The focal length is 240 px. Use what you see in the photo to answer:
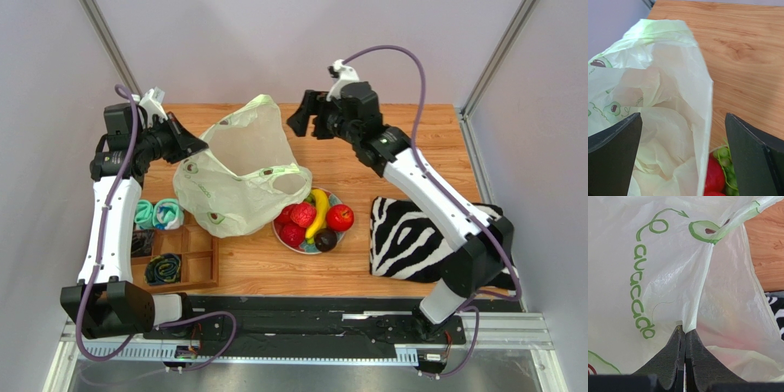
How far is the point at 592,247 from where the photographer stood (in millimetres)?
212

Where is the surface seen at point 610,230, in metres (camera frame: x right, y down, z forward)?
(-0.067, -0.056, 0.210)

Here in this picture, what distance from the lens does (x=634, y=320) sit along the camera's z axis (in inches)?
7.25

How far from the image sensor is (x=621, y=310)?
19.0 centimetres

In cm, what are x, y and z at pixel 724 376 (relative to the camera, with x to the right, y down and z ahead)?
(1.3, 2.8, 7.9)

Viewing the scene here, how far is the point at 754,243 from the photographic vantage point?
684 mm

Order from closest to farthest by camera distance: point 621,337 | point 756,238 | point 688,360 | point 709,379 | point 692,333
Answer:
point 709,379 < point 688,360 < point 692,333 < point 621,337 < point 756,238

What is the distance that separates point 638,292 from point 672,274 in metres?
0.031

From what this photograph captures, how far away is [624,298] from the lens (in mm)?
190

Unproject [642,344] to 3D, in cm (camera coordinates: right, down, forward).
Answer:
(-3.4, 3.9, 18.2)

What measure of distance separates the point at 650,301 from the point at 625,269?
0.121 ft

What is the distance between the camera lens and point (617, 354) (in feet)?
0.629

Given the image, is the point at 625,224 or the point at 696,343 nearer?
the point at 696,343

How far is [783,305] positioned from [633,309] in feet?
1.932

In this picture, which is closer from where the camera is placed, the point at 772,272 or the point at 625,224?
the point at 625,224

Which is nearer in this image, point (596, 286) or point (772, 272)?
point (596, 286)

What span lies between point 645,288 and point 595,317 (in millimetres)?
55

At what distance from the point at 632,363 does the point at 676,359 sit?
0.344 ft

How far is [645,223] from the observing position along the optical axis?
20.0 cm

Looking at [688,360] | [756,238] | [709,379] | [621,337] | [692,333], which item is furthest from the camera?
[756,238]

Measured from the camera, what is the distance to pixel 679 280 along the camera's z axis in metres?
0.173

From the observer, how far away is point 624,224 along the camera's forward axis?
8.16 inches

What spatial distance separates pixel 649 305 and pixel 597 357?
6.9cm
